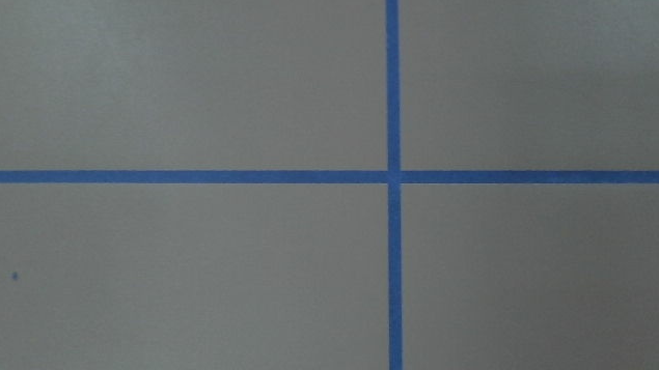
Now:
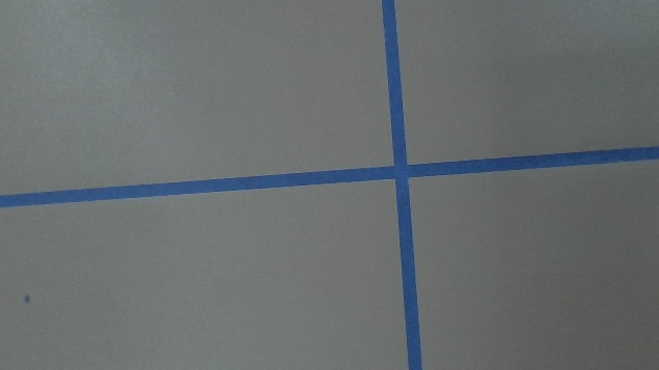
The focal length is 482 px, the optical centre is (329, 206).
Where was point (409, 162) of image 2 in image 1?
[402, 168]
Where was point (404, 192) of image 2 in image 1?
[395, 197]
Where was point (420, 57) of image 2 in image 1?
[421, 65]
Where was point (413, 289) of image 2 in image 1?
[397, 293]
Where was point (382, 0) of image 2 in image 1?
[388, 5]
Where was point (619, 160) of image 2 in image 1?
[606, 180]
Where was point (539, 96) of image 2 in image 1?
[534, 113]
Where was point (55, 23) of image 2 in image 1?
[58, 2]
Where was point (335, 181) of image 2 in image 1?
[329, 182]
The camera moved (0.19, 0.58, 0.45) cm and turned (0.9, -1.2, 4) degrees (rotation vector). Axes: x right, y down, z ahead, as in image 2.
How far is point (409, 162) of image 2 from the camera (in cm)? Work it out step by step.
Match in image 1: (402, 168)
Lens distortion: small
Without the rotation = (402, 168) rotated by (-0.9, 1.2, -4) degrees = (410, 170)
Shift in y = 170 - 162 = 8 px, too small to triangulate
Depth by eye ≈ 36.6 cm
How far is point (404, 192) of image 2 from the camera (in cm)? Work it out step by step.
Match in image 1: (395, 197)
Lens distortion: small
Without the rotation = (395, 197) rotated by (-0.9, 1.2, -4) degrees = (405, 200)
Shift in y = 200 - 192 = 8 px, too small to triangulate
Depth by eye ≈ 36.4 cm
